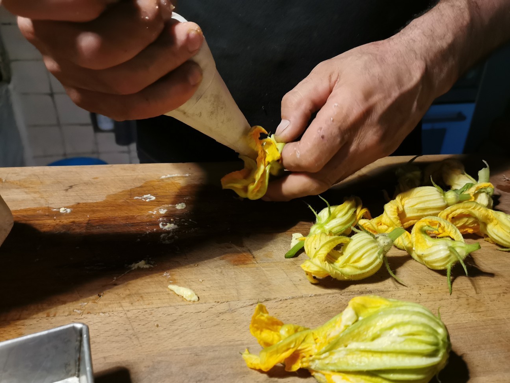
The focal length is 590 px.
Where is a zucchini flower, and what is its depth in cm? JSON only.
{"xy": [358, 348], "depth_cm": 37.0}
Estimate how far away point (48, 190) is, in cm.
53.4
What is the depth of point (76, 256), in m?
0.464
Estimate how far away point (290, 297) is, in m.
0.438
